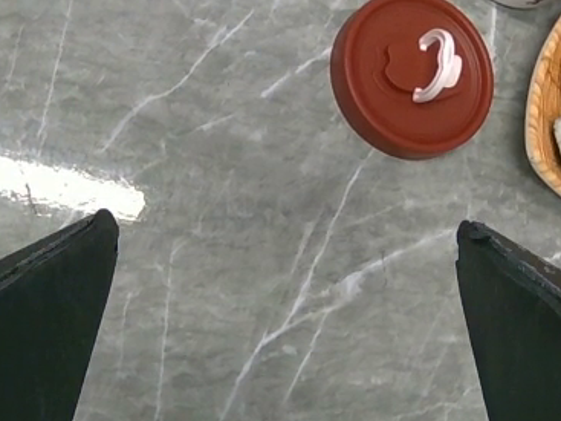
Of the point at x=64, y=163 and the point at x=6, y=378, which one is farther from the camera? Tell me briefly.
The point at x=64, y=163 is the farther one.

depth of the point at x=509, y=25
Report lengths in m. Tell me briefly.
The camera is 0.434 m from the point at x=509, y=25.

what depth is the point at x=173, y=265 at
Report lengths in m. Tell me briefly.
Around 0.351 m.

